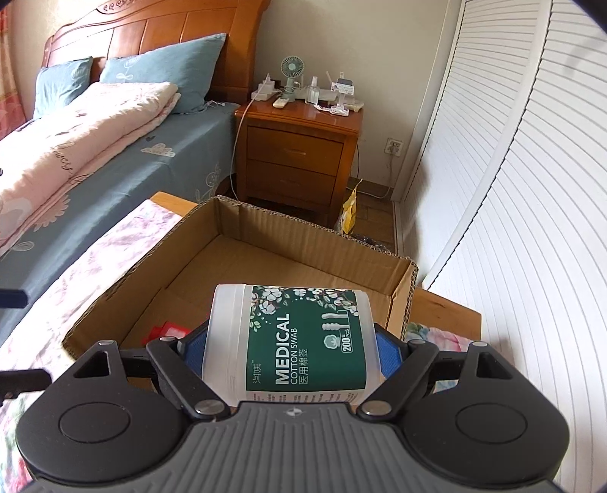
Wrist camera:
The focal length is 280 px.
Can you tell me whether the spot at (464, 347) or the white cotton swab tub @ (292, 341) is closer to the camera?
the white cotton swab tub @ (292, 341)
In this picture, how far from the camera is the spot at (150, 131)? No need to be exact. Don't use digits.
eighty-three centimetres
What distance is there between the spot at (464, 347) and the spot at (193, 347)? No need to be exact. Don't use digits.
thirty-two centimetres
In the actual world, the spot at (397, 157) is how far from the white cotton swab tub @ (292, 341)? No need to be exact. Don't use digits.
one hundred forty-five centimetres
How far does the spot at (397, 157) lie from the point of view of this shot? No need to be exact. Don't use digits.
one hundred thirty-three centimetres
How far is the spot at (294, 146) from where the picture was taken? No need to be exact. Don't use digits.
one hundred two centimetres
Distance, the spot at (294, 146) to the spot at (307, 203)? No need to be exact. Don't use digits.
twenty-seven centimetres
Under 200 centimetres from the camera, the spot at (307, 203)? Reply YES or NO.
YES
